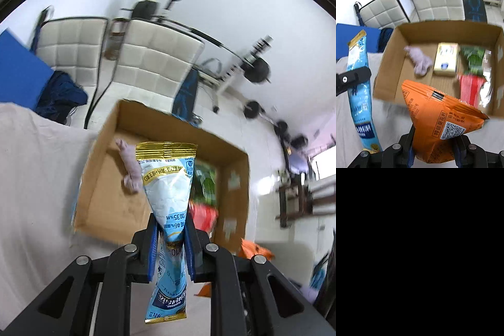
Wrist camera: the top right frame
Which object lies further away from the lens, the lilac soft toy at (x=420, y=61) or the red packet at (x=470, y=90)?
lilac soft toy
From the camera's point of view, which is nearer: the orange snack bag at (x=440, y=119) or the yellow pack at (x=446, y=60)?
orange snack bag
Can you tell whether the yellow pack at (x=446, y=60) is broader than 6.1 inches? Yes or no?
No
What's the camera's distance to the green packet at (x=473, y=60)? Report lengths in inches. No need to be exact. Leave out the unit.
11
